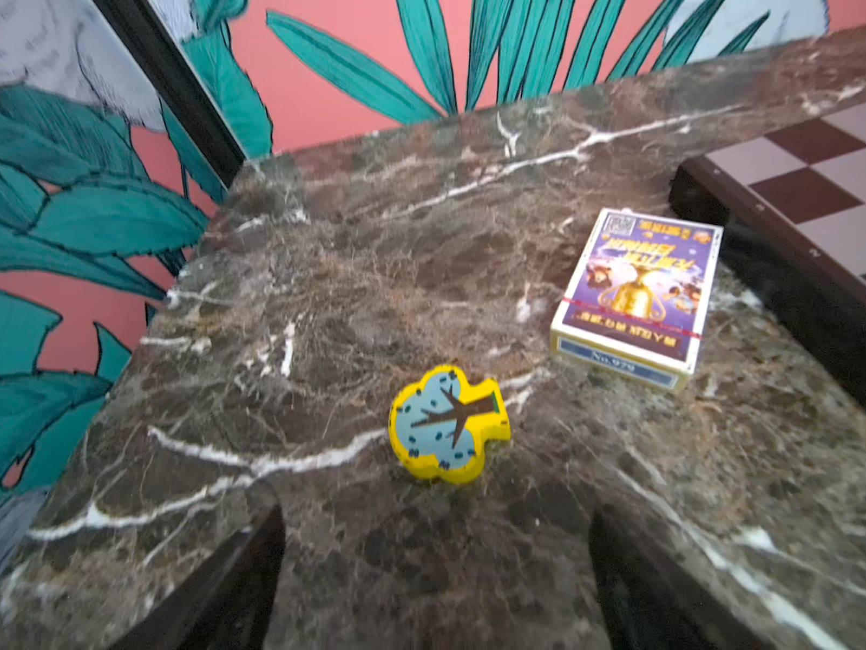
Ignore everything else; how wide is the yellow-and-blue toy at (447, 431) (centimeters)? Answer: 4.8 centimeters.
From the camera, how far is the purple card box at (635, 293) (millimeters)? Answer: 178 millimeters.
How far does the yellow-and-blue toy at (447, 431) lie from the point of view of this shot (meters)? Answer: 0.163 meters.
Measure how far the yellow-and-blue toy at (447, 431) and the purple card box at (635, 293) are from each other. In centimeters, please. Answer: 11.0 centimeters.
